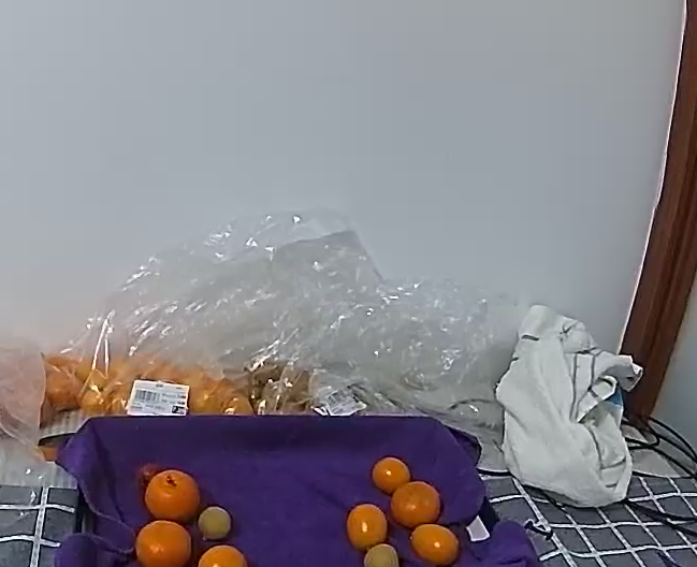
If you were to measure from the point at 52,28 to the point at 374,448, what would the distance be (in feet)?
1.673

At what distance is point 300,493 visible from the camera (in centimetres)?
53.5

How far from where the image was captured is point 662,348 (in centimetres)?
84.3

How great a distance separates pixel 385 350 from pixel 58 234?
0.362m

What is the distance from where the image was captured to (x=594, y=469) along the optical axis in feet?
1.854

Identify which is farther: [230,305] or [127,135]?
[230,305]

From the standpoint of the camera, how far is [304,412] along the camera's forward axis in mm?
622

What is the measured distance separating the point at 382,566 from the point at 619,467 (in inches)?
11.41

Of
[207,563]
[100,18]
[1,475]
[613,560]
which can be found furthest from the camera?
[100,18]

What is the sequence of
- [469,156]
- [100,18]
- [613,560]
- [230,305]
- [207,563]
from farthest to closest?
[469,156] > [230,305] > [100,18] > [613,560] > [207,563]

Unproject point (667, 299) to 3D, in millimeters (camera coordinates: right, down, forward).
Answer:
(434, -2, 830)

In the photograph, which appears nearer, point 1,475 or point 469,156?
point 1,475

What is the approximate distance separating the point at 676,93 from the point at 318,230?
0.521 m

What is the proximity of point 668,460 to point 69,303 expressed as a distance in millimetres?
718

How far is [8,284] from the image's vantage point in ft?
2.066

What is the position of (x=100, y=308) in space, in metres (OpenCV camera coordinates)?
(-0.247, 0.019, 0.633)

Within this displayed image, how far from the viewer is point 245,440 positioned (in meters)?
0.568

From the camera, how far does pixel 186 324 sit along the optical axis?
25.86 inches

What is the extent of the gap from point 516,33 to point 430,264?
0.293 meters

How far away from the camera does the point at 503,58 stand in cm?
71.1

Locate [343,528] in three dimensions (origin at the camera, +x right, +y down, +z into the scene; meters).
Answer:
(-0.002, 0.194, 0.500)

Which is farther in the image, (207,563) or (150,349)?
(150,349)

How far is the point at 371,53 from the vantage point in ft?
2.196
